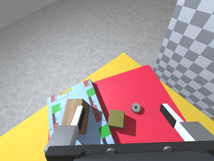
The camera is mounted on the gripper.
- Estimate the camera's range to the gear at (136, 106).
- approximately 292 millimeters
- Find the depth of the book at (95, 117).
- approximately 284 millimeters
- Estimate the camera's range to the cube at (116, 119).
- approximately 257 millimeters
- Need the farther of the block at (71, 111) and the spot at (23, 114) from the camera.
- the spot at (23, 114)
